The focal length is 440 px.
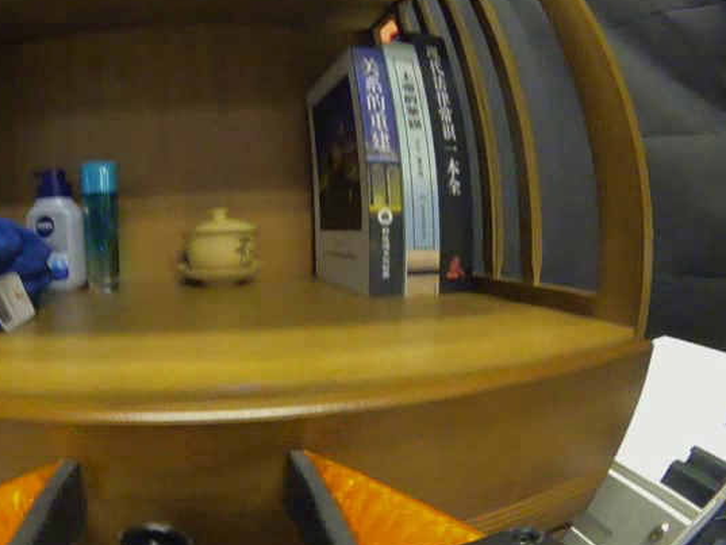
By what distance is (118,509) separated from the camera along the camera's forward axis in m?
0.12

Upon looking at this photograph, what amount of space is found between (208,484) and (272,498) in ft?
0.09

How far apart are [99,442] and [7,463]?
0.04 meters

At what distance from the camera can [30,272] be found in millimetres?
250

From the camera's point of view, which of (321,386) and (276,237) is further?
(276,237)

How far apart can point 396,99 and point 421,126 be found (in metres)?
0.03

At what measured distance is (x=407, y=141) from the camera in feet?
1.20

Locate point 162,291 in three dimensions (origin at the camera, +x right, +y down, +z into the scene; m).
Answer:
(-0.184, 0.020, 0.380)

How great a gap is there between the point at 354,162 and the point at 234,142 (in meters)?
0.19

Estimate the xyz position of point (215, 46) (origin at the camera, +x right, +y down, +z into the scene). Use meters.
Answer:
(-0.153, -0.327, 0.467)

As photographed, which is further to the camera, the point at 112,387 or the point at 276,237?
the point at 276,237

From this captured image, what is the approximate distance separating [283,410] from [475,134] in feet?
1.09

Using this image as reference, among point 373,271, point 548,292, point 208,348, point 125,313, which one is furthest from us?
point 373,271

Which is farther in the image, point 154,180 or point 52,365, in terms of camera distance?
point 154,180

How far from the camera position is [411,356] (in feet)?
0.68

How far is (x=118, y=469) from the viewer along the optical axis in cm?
12.5

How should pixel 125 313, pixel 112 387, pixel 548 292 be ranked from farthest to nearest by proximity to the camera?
1. pixel 548 292
2. pixel 125 313
3. pixel 112 387

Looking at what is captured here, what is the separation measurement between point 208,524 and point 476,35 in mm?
453

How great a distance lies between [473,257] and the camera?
40.1 cm

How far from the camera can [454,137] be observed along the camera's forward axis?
38.3 centimetres

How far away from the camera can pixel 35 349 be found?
16.8cm

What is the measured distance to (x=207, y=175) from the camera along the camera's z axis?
0.48m

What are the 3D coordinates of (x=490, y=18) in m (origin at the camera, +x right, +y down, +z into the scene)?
(0.140, -0.244, 0.317)
